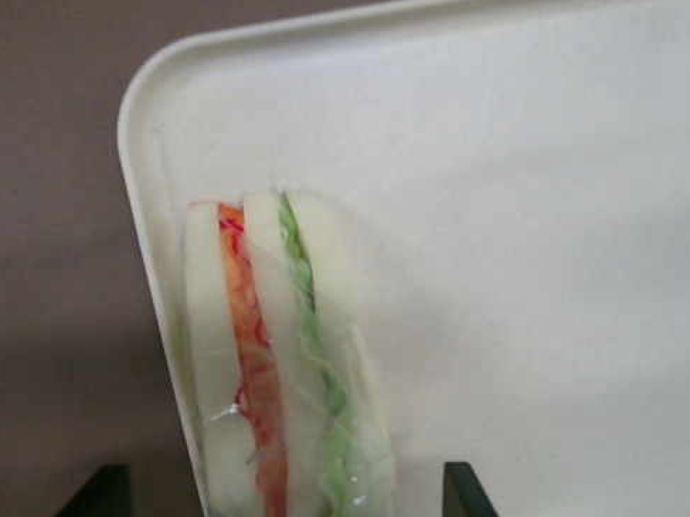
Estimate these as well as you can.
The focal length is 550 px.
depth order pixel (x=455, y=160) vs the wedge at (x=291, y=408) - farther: pixel (x=455, y=160)
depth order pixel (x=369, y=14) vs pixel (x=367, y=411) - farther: pixel (x=369, y=14)
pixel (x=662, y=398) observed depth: 21.0 cm
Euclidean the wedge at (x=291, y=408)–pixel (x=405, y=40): 13.4 cm
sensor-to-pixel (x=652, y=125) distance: 20.2 cm
